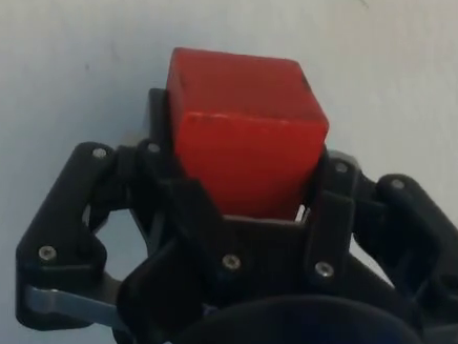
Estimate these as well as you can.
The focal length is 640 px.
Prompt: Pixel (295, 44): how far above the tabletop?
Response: about 0.000 m

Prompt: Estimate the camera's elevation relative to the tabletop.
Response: about 0.333 m

